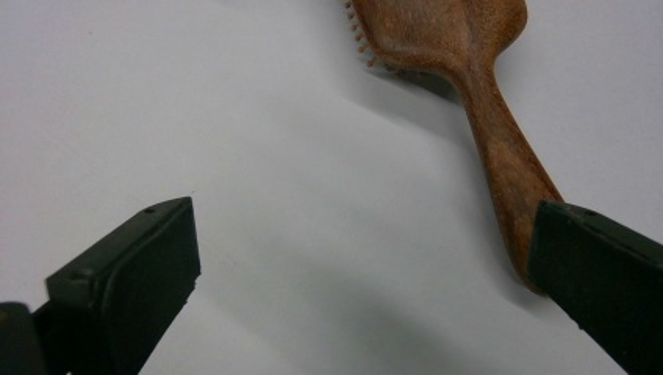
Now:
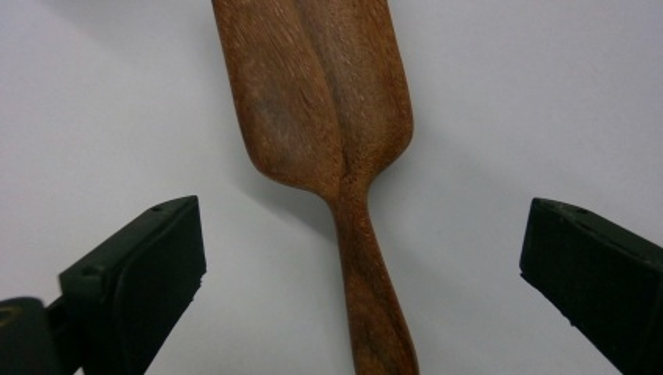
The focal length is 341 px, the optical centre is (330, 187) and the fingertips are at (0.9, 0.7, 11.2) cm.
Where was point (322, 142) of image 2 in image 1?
[446, 15]
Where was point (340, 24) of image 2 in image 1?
out of view
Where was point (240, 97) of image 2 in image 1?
out of view
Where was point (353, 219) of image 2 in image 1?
[486, 86]
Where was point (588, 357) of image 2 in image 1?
out of view
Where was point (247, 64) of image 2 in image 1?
out of view
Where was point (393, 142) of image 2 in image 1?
[513, 17]
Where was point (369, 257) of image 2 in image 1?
[508, 123]
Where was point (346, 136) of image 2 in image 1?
[468, 8]
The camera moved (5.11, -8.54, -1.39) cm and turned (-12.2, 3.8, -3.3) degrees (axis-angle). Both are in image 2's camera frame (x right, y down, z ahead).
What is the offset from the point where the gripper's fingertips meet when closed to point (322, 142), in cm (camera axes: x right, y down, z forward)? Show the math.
Match in image 1: (446, 15)
Lens distortion: small
With the camera's turn undone = (446, 15) rotated by (12.2, -3.8, 3.3) degrees = (449, -75)
Parallax in y = -75 − 142 = -217 px
Pixels from centre = -75 − 187 = -262 px
Depth = (focal length × move down − pixels from centre × move ahead) / parallax = (341 × (-8.54) − (-262) × (-1.39)) / (-217) = (-2912.14 − 364.18) / (-217) = -3276.32 / (-217) = 15.1 cm
Right of the camera = (x − centre x) × depth / focal length = (322 − 330) × 15.1 / 341 = -0.4 cm
Down from the camera = (y − centre y) × depth / focal length = (142 − 187) × 15.1 / 341 = -2.0 cm
Offset = (right, down, depth) − fingertips = (-0.4, -2.0, 15.1) − (0.9, 0.7, 11.2) = (-1.3, -2.7, 3.9) cm
If I closed now, would that point be between the fingertips? no
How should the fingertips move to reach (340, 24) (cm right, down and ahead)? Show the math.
Match in image 1: out of view, so can't triangulate
Depth by eye ≈ 15.0 cm
Right of the camera = (x − centre x) × depth / focal length = (340 − 330) × 15.0 / 341 = 0.4 cm
Down from the camera = (y − centre y) × depth / focal length = (24 − 187) × 15.0 / 341 = -7.2 cm
Offset = (right, down, depth) − fingertips = (0.4, -7.2, 15.0) − (0.9, 0.7, 11.2) = (-0.5, -7.9, 3.8) cm
If I closed now, would that point be between the fingertips? no
